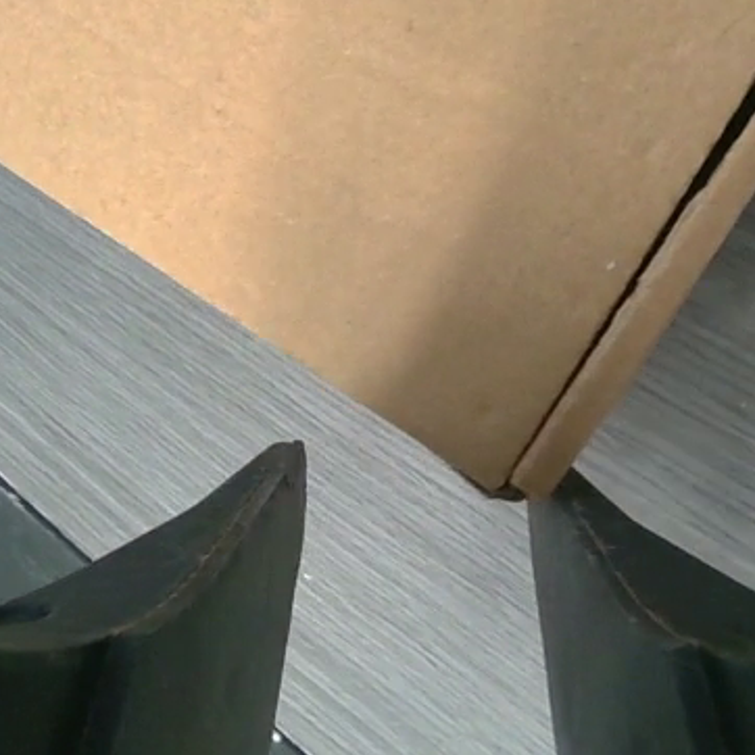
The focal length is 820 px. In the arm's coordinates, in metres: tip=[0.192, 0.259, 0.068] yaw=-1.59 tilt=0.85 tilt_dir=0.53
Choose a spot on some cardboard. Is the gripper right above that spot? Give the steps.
Cardboard: at (447, 122)
Where the gripper would land: (531, 413)
Gap right in the picture ≈ 0.015 m, ignoring height (the point only appears left of the landing spot because of the viewpoint)
Gap up in the picture ≈ 0.058 m
Picture right, in the arm's axes = (cos(yaw), sin(yaw)) = (cos(-1.59), sin(-1.59)) = (-0.019, -1.000)
Picture up, in the arm's axes = (-sin(yaw), cos(yaw)) = (1.000, -0.019)
Move = gap right · picture right + gap up · picture up = 0.015 · (-0.019, -1.000) + 0.058 · (1.000, -0.019) = (0.058, -0.016) m
Target = tip + move = (0.192, 0.259) + (0.058, -0.016) = (0.250, 0.243) m
Distance to move = √(0.058² + (-0.016)²) = 0.060 m
Lined up (within 0.02 m)? 0.060 ≥ 0.02, so no
